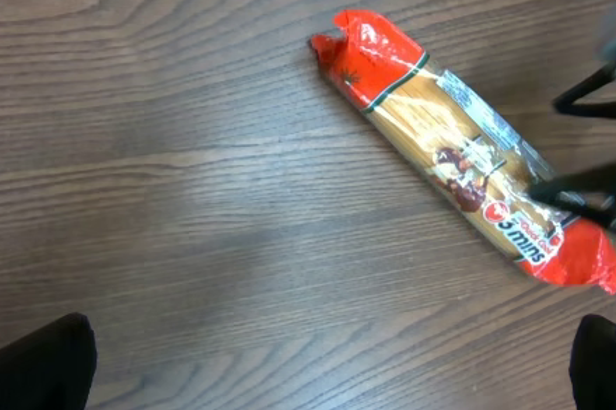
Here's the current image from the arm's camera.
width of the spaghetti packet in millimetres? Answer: 78 mm.
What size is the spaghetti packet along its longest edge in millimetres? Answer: 331 mm.
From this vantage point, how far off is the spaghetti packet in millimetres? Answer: 348 mm.
